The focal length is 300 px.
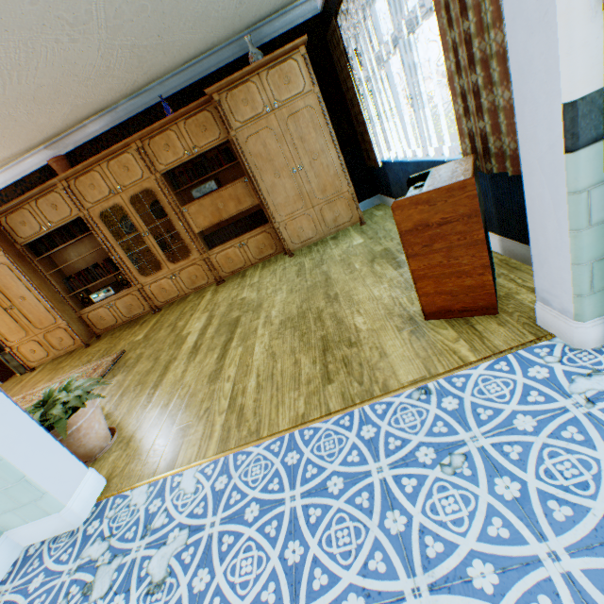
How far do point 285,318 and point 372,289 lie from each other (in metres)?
0.94

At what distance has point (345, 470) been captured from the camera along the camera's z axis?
4.81 ft

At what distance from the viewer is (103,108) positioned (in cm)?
471

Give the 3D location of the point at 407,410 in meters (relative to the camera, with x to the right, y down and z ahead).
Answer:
(0.56, 0.58, 1.61)

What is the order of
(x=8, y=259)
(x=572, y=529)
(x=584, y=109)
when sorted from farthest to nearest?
(x=8, y=259)
(x=584, y=109)
(x=572, y=529)

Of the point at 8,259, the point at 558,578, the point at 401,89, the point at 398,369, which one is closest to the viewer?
the point at 558,578

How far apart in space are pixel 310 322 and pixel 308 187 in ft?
8.75

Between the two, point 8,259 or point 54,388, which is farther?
point 8,259

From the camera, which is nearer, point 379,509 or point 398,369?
point 379,509

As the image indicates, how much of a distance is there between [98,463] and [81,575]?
0.91 meters

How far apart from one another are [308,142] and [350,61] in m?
1.35

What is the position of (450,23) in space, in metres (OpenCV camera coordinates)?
(0.91, -1.71, 1.85)

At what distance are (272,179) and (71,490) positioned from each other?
4.20m

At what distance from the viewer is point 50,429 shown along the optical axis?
2.30 metres

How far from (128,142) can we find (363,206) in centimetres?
399

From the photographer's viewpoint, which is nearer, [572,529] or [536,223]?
[572,529]

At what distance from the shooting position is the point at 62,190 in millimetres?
4785

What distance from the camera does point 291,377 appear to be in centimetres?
228

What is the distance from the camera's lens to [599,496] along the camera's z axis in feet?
3.32

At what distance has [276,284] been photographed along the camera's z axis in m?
4.24

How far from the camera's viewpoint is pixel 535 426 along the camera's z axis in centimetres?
128

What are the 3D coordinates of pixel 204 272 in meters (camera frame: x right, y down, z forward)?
(-1.76, -0.54, 5.45)

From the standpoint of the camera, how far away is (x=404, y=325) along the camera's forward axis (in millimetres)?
2244
